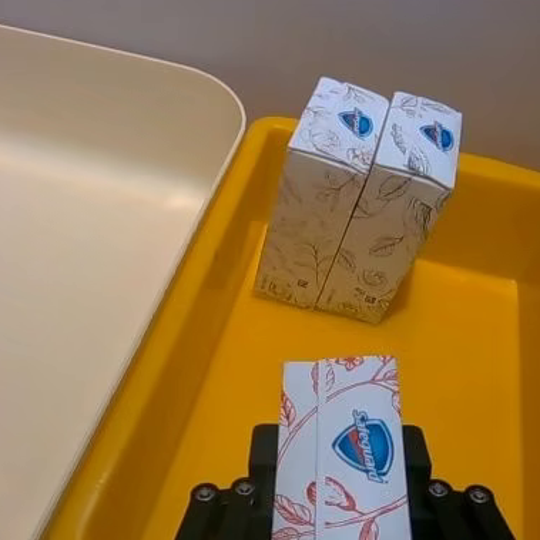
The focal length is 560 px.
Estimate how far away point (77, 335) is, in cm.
28.7
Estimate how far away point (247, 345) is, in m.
0.291
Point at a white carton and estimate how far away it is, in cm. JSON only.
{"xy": [345, 421], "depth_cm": 15.5}
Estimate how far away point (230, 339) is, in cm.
29.1
